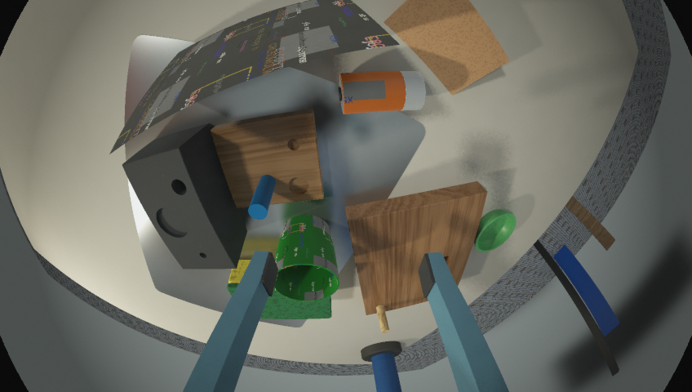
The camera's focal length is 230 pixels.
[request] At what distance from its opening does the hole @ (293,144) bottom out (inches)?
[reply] 0.2
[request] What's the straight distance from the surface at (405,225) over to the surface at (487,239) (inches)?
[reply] 5.4
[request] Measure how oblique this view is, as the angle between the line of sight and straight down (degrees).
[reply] 35
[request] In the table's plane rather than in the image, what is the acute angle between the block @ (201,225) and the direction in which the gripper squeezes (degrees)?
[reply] 86
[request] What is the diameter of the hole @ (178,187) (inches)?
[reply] 0.5
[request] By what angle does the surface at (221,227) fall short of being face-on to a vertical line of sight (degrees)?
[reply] 90
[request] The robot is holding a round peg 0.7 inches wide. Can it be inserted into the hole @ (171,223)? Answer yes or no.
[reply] Yes.
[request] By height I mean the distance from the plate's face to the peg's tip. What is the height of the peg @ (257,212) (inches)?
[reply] 1.4
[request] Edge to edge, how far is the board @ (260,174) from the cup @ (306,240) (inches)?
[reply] 0.8
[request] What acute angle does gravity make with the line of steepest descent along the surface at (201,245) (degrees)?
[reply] 90
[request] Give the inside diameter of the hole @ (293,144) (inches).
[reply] 0.3
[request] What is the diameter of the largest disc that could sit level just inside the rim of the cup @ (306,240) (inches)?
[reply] 1.9
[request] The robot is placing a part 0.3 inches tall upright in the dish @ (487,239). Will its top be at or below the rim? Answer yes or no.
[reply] Yes.
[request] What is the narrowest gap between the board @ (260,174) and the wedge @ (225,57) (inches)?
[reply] 0.9
